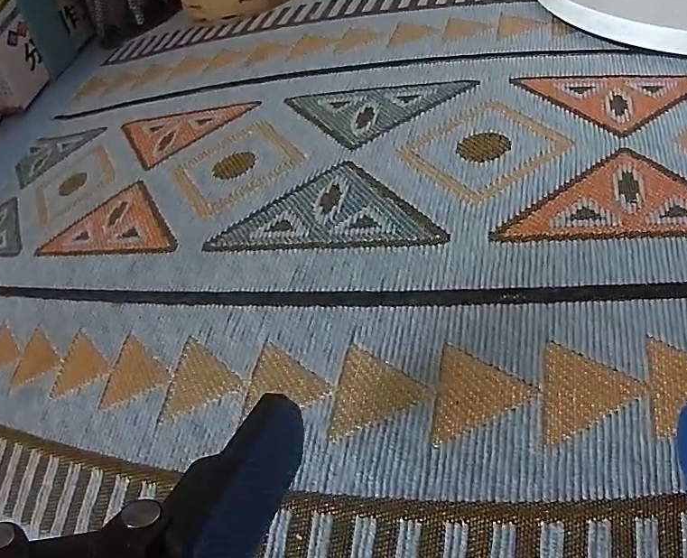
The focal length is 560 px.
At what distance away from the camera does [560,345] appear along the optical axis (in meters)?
0.134

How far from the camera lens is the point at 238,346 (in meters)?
0.164

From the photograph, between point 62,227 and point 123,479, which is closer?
point 123,479

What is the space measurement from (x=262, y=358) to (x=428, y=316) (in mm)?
49

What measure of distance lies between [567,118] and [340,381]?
0.126 m

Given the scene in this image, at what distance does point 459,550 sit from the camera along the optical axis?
0.111 m

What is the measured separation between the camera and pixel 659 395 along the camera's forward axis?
0.117 m

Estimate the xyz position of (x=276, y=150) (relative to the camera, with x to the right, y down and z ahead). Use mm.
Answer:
(-28, -51, 220)

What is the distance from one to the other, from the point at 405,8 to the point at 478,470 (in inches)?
9.69

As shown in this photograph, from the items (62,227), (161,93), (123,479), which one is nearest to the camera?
(123,479)

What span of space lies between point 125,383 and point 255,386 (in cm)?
4.8

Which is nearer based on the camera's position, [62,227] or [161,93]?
[62,227]

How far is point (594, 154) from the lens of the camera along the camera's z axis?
172 millimetres

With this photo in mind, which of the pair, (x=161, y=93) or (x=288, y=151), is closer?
(x=288, y=151)

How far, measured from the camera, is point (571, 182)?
0.167 m

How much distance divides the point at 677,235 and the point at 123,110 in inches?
11.14

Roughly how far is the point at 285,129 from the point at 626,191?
5.47 inches

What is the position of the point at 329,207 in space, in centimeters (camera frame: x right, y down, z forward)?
(-0.5, -2.4, 19.0)

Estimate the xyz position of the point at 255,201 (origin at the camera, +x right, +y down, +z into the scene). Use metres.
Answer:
(-0.033, -0.028, 0.204)

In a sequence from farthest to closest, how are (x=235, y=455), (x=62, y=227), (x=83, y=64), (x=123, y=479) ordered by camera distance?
1. (x=83, y=64)
2. (x=62, y=227)
3. (x=123, y=479)
4. (x=235, y=455)

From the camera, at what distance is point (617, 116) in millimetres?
181

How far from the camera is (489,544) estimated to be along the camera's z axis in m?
0.110

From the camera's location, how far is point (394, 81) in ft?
0.756
